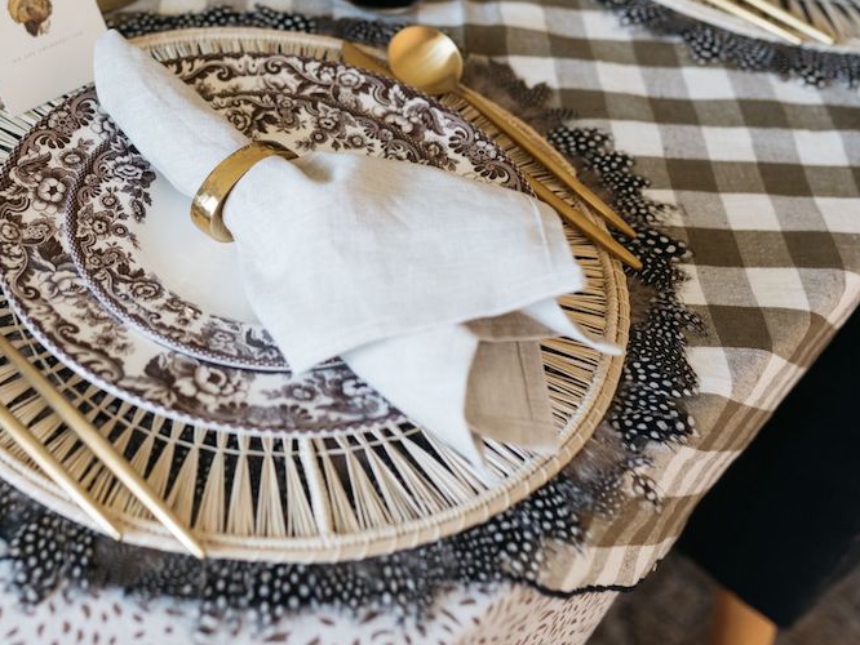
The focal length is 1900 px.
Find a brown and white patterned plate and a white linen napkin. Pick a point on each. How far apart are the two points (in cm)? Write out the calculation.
Brown and white patterned plate: pixel (172, 324), depth ≈ 84.2 cm
White linen napkin: pixel (375, 263), depth ≈ 83.2 cm
Gap across the image ≈ 9.3 cm
Depth gap = 84.2 - 83.2 = 1.0 cm
Straight-line distance = sqrt(gap across the image^2 + depth gap^2) = sqrt(9.3^2 + 1.0^2) = 9.4 cm
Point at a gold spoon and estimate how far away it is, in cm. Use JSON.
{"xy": [443, 76], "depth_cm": 104.7}
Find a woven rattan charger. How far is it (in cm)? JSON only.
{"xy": [220, 463], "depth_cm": 82.1}
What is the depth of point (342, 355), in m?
0.828
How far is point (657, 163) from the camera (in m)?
1.033
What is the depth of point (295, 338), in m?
0.819
